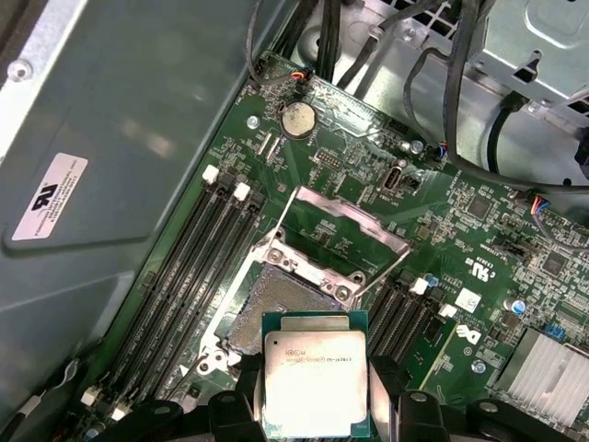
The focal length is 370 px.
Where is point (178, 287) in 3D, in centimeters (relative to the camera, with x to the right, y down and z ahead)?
(-7.1, 3.8, 22.3)

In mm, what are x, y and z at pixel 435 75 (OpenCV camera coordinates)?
(92, -97, 234)

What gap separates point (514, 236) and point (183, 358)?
8.61 inches

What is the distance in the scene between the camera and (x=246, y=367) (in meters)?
0.14

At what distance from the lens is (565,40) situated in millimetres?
140

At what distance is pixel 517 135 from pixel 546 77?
0.341 feet

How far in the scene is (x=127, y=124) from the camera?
0.426 feet

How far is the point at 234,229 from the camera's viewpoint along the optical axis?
222mm

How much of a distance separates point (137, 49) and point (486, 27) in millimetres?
127

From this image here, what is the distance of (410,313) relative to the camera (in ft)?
0.71

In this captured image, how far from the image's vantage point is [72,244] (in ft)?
0.46

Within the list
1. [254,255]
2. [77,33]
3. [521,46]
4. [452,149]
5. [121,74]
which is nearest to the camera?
[77,33]

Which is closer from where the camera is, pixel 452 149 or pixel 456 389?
pixel 452 149

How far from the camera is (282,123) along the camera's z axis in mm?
219

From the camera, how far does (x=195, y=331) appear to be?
0.734ft

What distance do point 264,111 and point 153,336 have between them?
0.507 feet

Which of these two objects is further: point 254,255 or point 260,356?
point 254,255

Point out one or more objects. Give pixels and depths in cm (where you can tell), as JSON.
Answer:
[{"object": "thin wire lever", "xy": [392, 265]}, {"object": "cpu", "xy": [316, 383], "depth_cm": 14.4}, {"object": "green board", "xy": [443, 211], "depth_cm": 22.3}, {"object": "cover", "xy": [351, 218], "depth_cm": 22.3}]
